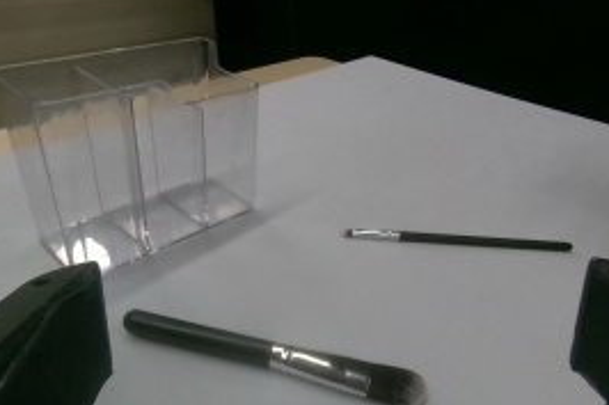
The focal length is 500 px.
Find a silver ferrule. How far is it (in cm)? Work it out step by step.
Location: (339, 371)
Opposite edges: (270, 353), (369, 381)
Size in pixels = √((369 - 270)² + (381 - 353)²) = 103 px
Physical size ≈ 4.6 cm
Depth = focal length · physical size / size in pixels = 500 · 4.6 / 103 = 22.3 cm
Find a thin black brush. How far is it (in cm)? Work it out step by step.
Location: (390, 385)
Opposite edges: (127, 314), (423, 394)
Size in pixels = √((423 - 127)² + (394 - 314)²) = 307 px
Physical size ≈ 14.1 cm
Depth = focal length · physical size / size in pixels = 500 · 14.1 / 307 = 23.0 cm
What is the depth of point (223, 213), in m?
0.318
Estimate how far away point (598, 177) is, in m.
0.413
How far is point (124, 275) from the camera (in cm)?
27.6
